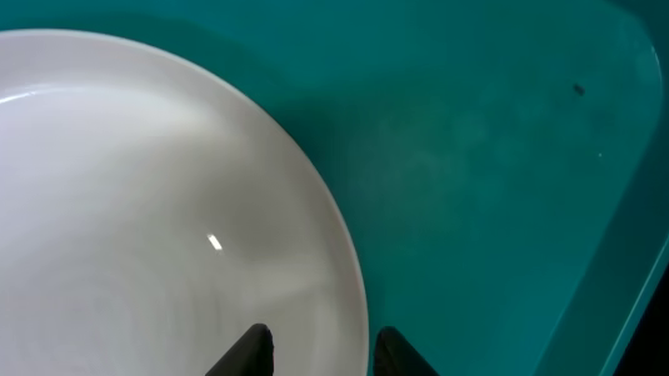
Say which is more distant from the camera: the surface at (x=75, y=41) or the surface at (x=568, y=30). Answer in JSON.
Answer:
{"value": "surface at (x=568, y=30)"}
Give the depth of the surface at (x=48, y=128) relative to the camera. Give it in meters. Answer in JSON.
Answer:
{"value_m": 0.130}
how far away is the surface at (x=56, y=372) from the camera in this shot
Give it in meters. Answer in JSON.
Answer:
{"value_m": 0.131}
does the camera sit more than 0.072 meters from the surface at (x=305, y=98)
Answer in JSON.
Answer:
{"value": true}
